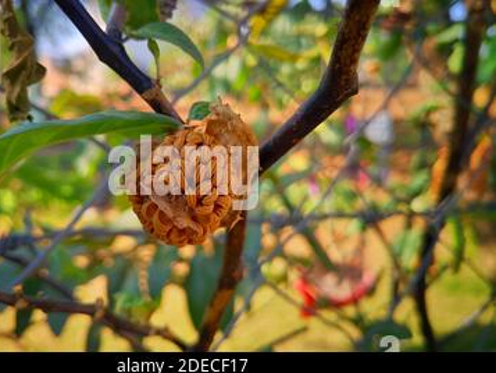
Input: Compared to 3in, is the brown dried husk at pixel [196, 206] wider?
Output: No
